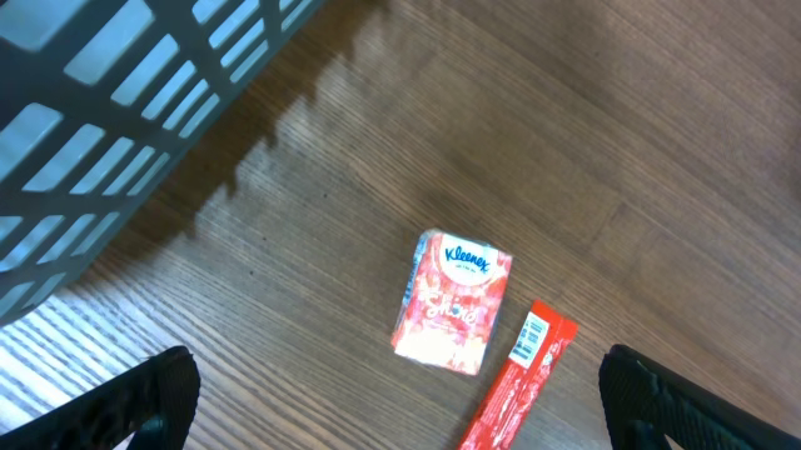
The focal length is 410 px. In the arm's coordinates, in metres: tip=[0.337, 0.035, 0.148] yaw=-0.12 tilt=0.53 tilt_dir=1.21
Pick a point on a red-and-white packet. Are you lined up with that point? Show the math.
Red-and-white packet: pixel (459, 273)
Going straight down, the gripper lands at: (363, 292)
Error right in the image ≈ 0.054 m
Error up in the image ≈ 0.015 m
Image right, in the arm's axes = (cos(yaw), sin(yaw)) = (cos(-0.12), sin(-0.12)) = (0.993, -0.120)
Image up, in the arm's axes = (-sin(yaw), cos(yaw)) = (0.120, 0.993)
Move = error right * image right + error up * image up = 0.054 * (0.993, -0.120) + 0.015 * (0.120, 0.993) = (0.055, 0.008) m
Goal = tip + move = (0.337, 0.035) + (0.055, 0.008) = (0.392, 0.043) m
Length of the move = sqrt(0.055^2 + 0.008^2) = 0.056 m
Lined up (within 0.02 m)? 0.056 >= 0.02, so no
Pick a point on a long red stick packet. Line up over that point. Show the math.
Long red stick packet: pixel (546, 336)
Going straight down, the gripper lands at: (363, 292)
Error right in the image ≈ 0.121 m
Error up in the image ≈ -0.030 m
Image right, in the arm's axes = (cos(yaw), sin(yaw)) = (cos(-0.12), sin(-0.12)) = (0.993, -0.120)
Image up, in the arm's axes = (-sin(yaw), cos(yaw)) = (0.120, 0.993)
Move = error right * image right + error up * image up = 0.121 * (0.993, -0.120) + (-0.030) * (0.120, 0.993) = (0.117, -0.044) m
Goal = tip + move = (0.337, 0.035) + (0.117, -0.044) = (0.454, -0.009) m
Length of the move = sqrt(0.117^2 + (-0.044)^2) = 0.125 m
Lined up before moving (within 0.02 m)? 0.125 >= 0.02, so no
